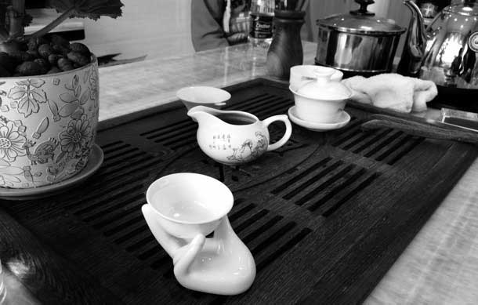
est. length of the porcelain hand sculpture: 11.3 cm.
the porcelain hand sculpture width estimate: 7.0 cm.
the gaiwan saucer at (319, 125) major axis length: 7.5 cm.
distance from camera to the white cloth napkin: 94.6 cm.
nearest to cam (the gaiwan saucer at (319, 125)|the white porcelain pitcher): The white porcelain pitcher.
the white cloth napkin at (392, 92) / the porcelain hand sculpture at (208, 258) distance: 50.5 cm.
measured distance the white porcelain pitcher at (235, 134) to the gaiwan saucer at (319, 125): 15.5 cm.
